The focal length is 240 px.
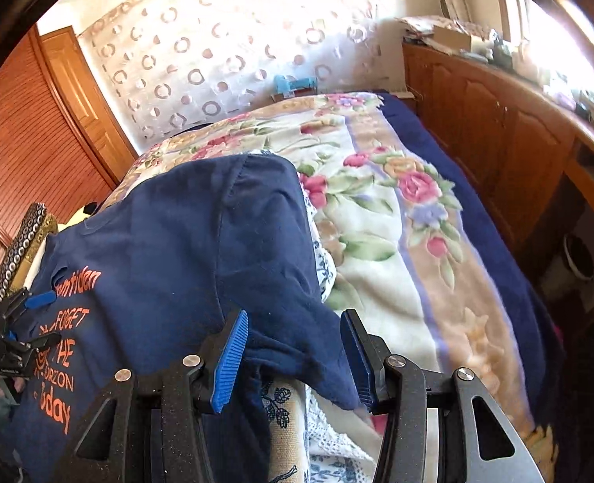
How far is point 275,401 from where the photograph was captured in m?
0.094

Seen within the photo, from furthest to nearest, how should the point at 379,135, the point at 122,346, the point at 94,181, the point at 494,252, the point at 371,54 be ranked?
the point at 371,54
the point at 94,181
the point at 379,135
the point at 494,252
the point at 122,346

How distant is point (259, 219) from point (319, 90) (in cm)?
175.2

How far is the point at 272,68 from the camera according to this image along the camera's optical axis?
143.7 cm

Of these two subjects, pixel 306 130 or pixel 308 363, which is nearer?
pixel 308 363

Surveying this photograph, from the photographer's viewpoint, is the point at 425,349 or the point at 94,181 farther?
the point at 94,181

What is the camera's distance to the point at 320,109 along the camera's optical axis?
938 mm

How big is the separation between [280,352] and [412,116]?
0.958 meters

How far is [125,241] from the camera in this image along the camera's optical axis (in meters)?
0.185

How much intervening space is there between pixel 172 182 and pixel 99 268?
0.110m

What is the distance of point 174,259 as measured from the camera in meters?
0.157

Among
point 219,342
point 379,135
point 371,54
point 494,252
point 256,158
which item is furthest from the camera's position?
point 371,54

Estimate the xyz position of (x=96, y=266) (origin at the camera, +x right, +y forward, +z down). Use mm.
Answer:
(-194, 180, 21)

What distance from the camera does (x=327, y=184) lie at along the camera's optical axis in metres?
0.588

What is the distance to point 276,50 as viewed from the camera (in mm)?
1332

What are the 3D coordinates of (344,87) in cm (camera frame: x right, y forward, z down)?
(33.4, 150.1, -110.6)

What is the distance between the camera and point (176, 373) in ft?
0.207

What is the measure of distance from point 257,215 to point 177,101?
201.9 centimetres

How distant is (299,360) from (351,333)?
2.8 centimetres

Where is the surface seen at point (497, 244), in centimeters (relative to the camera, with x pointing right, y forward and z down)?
(38.4, 35.8, -0.1)

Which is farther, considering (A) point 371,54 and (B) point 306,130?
(A) point 371,54

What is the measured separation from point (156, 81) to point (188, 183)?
1982 millimetres

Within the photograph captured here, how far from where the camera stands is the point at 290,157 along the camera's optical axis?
28.06 inches
